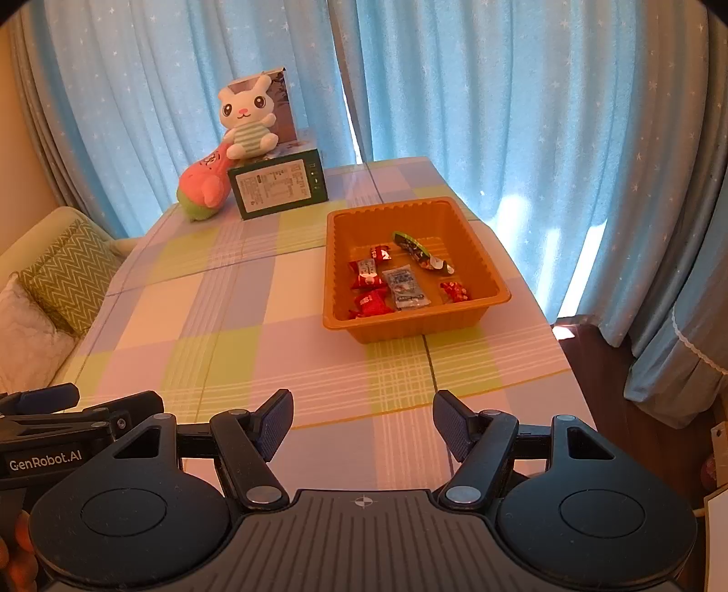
- depth to pixel [486, 232] (centimeters): 58.0
- extra camera distance pixel [584, 367] compared to pixel [318, 410] (centimeters): 81.0
- more distant: pixel [591, 400] or pixel [137, 358]: pixel [591, 400]
